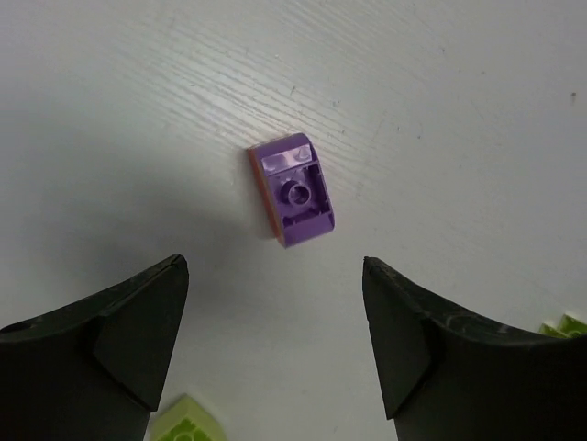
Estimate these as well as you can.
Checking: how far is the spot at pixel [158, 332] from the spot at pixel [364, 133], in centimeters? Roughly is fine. about 19 centimeters
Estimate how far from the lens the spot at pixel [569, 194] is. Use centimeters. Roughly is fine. about 30 centimeters
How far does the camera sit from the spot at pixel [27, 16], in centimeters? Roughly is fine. about 19 centimeters
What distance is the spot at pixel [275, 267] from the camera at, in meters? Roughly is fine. about 0.25 meters
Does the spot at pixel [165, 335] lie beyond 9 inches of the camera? no
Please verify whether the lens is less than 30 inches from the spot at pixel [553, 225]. yes
